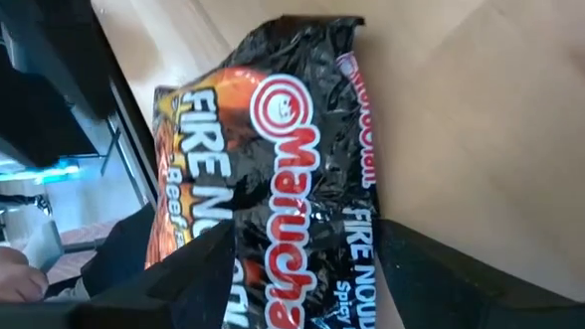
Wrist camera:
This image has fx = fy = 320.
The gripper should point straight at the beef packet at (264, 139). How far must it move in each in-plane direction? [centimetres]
left 1.6 cm / up 3.2 cm

